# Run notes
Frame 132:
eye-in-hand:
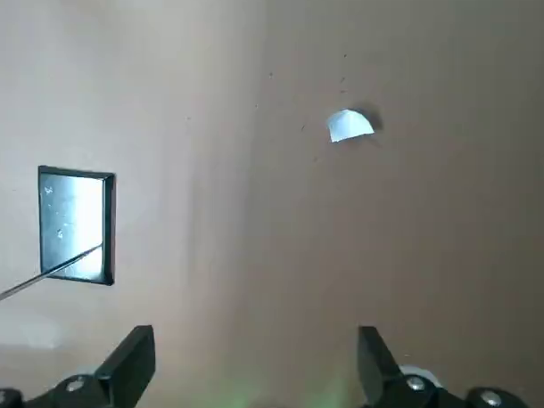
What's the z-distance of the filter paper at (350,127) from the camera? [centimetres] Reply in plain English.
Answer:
It's roughly 56.2 cm from the lens.
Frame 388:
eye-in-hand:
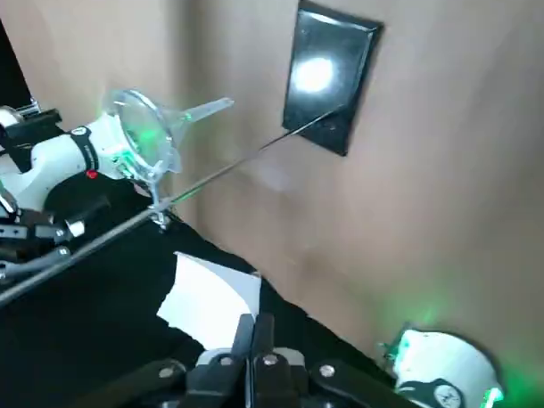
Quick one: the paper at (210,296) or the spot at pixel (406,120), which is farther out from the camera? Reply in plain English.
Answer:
I think the spot at pixel (406,120).
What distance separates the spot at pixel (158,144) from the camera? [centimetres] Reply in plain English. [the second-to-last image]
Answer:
Roughly 59.5 cm from the viewpoint.
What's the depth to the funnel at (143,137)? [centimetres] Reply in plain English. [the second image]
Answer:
I'd say 33.0 cm.
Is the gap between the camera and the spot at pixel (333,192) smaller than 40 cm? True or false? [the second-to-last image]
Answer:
False
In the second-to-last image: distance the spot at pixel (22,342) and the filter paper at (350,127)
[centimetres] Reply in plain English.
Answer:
About 74.1 cm.
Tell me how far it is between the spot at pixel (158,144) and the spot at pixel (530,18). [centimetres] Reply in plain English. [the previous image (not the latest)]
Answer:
Roughly 62.4 cm.
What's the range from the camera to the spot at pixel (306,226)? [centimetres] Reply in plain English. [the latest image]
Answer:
Estimated at 73.7 cm.
